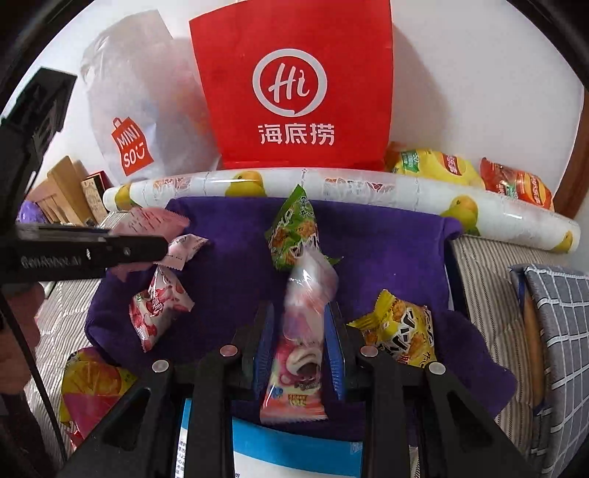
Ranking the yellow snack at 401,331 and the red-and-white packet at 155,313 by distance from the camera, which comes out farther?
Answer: The red-and-white packet.
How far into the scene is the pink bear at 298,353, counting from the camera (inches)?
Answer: 5.5 inches.
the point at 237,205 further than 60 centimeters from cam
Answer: No.
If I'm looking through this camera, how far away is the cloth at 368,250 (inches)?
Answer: 8.7 inches.
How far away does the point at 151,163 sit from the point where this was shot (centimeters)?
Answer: 27.2 centimeters.
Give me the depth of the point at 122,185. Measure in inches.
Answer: 12.2 inches.
